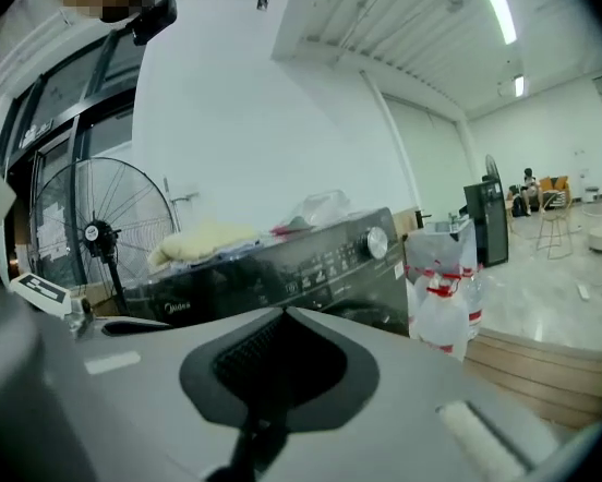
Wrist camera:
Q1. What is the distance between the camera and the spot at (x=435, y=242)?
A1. 43.2 in

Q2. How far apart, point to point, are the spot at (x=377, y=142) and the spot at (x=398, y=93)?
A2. 56.9 in

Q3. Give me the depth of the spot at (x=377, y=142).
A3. 54.2 in

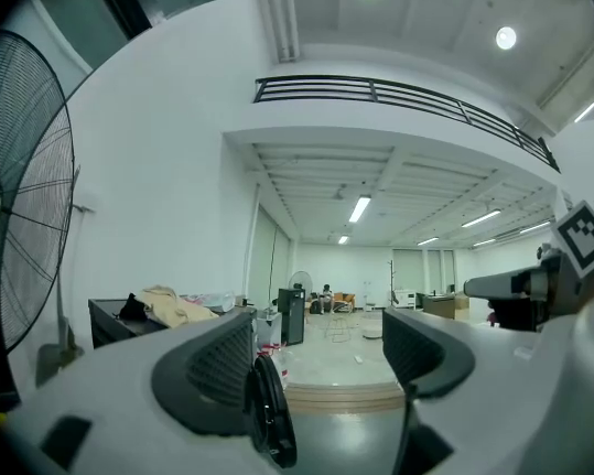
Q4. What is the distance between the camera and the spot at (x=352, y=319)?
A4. 175.2 in

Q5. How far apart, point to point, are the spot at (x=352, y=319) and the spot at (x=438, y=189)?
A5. 159.1 in

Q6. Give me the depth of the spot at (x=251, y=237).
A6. 95.8 in

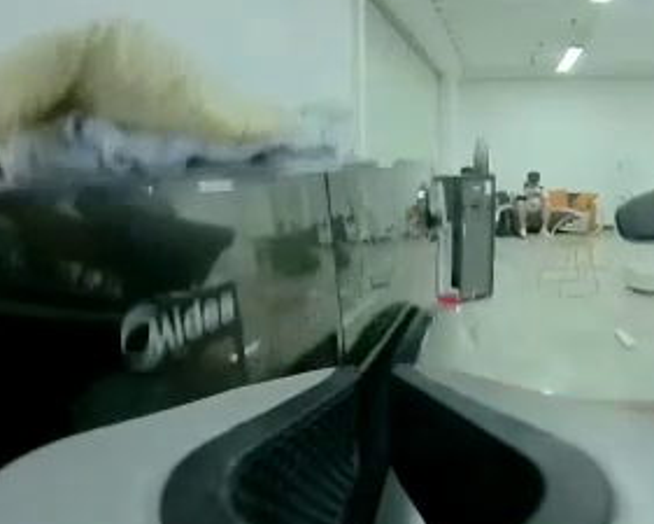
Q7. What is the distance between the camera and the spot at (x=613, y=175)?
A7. 162.5 in

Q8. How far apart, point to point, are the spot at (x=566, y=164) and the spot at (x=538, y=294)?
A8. 118.9 in

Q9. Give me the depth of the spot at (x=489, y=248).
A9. 104.2 in

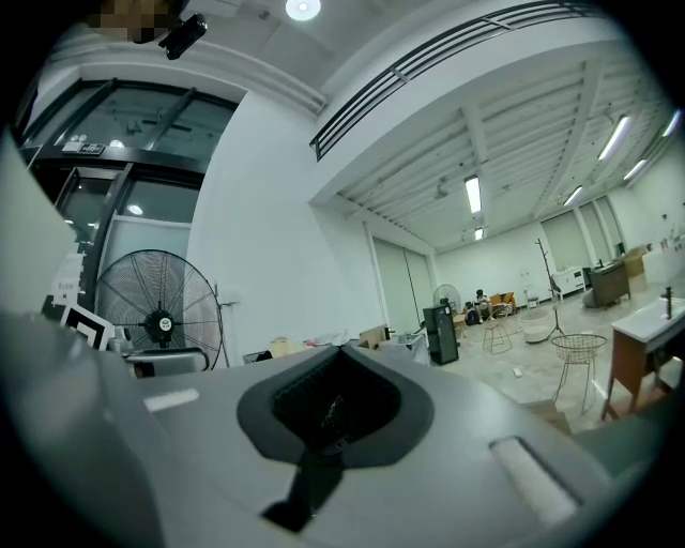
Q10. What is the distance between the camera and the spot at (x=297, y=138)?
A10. 83.1 in

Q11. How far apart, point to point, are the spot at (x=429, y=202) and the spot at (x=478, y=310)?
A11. 149.8 in

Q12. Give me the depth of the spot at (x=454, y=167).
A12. 69.5 in

